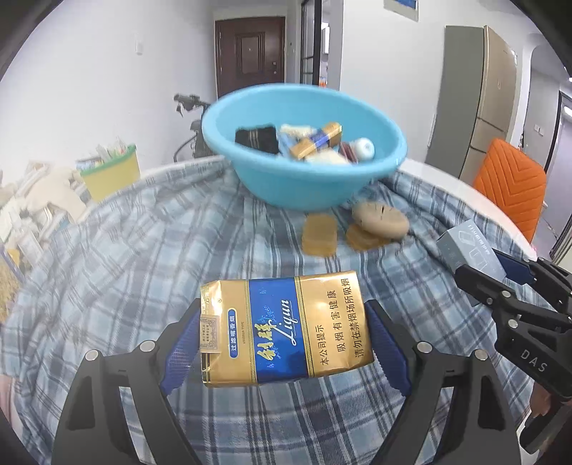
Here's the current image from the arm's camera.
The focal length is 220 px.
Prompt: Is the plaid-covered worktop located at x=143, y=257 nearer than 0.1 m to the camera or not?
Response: No.

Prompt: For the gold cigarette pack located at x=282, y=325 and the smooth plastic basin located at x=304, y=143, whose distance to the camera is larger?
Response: smooth plastic basin

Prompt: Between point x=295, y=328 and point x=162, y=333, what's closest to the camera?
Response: point x=162, y=333

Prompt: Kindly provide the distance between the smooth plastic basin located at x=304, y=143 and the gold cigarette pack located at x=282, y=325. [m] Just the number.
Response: 0.263

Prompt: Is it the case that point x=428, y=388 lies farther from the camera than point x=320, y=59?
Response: No.

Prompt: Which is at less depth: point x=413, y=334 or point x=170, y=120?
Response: point x=413, y=334

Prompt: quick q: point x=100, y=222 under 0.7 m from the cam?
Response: Yes.

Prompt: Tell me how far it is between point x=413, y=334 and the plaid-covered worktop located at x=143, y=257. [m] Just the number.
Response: 0.300

